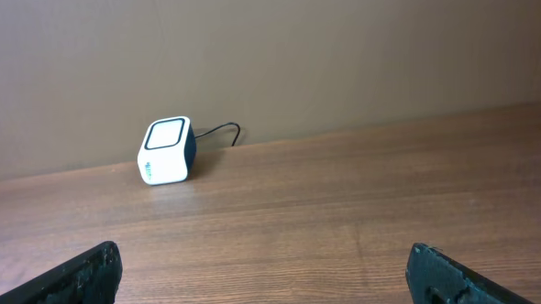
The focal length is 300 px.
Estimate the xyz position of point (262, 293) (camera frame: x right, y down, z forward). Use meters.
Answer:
(-0.008, 0.143, 0.302)

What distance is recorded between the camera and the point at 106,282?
8.6 centimetres

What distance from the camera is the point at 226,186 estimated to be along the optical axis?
0.50m

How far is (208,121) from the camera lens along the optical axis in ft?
2.10

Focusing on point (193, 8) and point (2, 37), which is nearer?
point (193, 8)

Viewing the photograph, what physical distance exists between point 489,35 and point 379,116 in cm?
23.4

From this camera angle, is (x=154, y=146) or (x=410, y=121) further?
(x=410, y=121)

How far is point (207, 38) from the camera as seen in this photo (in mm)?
563

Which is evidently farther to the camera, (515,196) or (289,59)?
(289,59)

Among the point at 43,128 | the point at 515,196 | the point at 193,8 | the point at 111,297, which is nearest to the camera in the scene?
the point at 111,297

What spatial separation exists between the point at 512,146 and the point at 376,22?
30.0cm

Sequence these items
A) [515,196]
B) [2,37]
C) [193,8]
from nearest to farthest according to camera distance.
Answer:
[515,196], [193,8], [2,37]

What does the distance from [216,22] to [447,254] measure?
50.9 centimetres

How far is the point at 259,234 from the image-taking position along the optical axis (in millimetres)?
381

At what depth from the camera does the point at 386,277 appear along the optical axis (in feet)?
0.97

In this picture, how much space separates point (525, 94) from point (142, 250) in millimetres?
734

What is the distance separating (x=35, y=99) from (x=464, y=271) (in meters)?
0.81

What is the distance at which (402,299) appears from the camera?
272 mm

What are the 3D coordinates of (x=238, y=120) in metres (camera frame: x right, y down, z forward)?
(-0.068, -0.068, 0.634)

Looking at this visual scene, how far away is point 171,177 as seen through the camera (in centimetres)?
53.6

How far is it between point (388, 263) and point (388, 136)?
0.30m

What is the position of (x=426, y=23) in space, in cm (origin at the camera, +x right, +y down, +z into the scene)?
(28.2, -23.3, 53.5)

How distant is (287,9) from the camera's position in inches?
21.04
